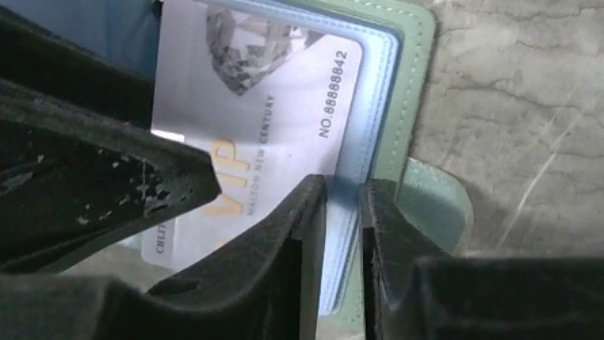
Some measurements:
Is the pale VIP card at 253,90 to your left, gripper-wise?
yep
How much reach is still needed along the approach axis to get level with the pale VIP card at 253,90?
In the gripper's forward direction, the gap from the tips to the pale VIP card at 253,90 measures 1.7 cm.
